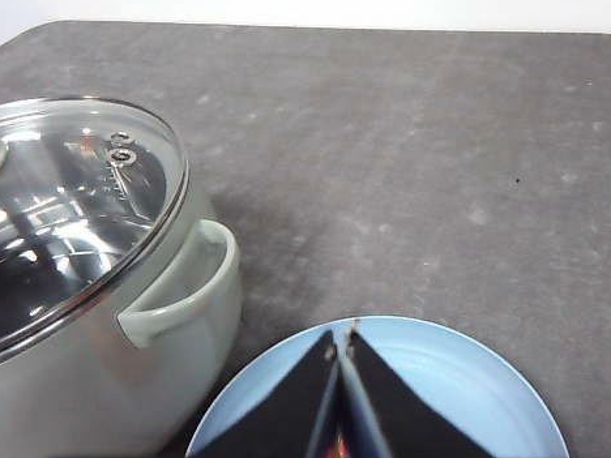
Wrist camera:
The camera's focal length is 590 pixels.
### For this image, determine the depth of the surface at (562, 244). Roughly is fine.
around 42 cm

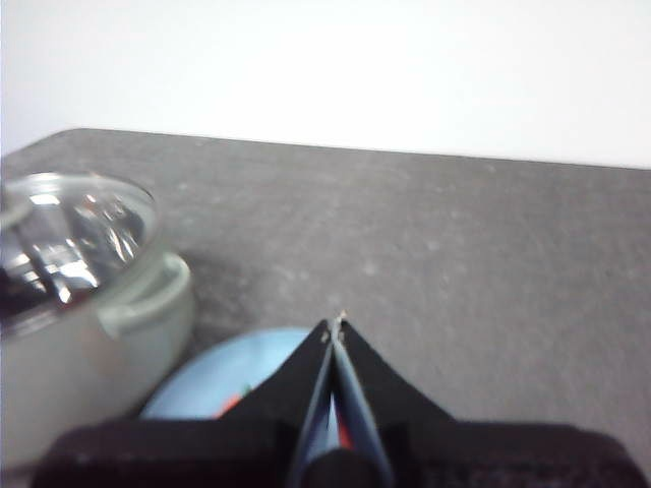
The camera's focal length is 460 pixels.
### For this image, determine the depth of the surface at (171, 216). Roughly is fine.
around 65 cm

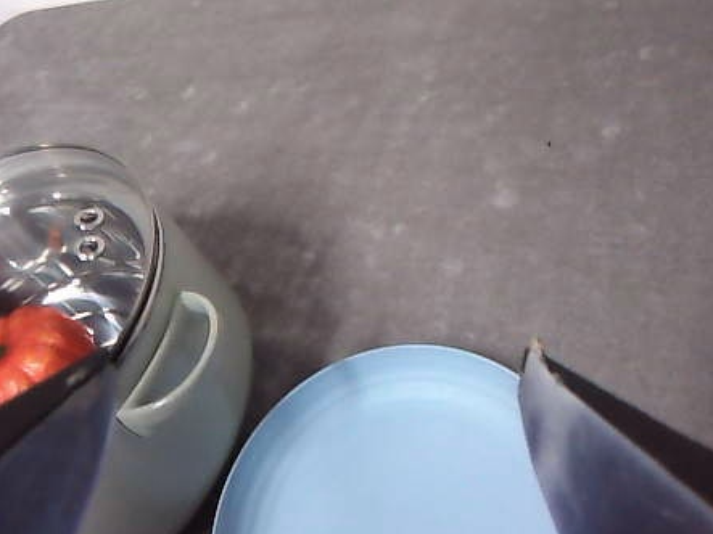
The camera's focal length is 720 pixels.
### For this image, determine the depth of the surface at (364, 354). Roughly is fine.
around 43 cm

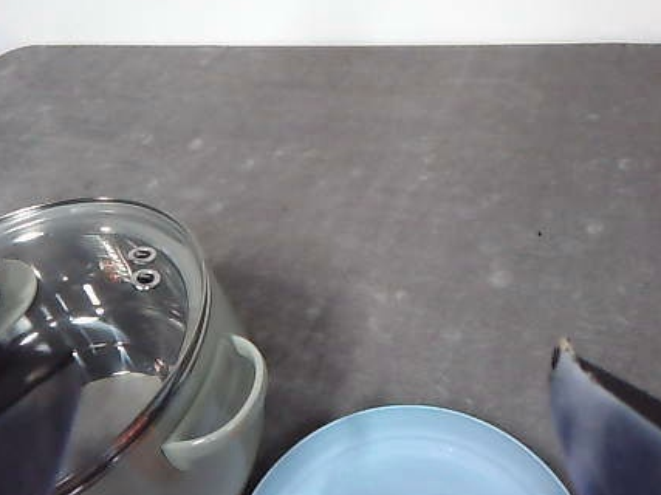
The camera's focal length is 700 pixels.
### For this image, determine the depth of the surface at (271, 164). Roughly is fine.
around 69 cm

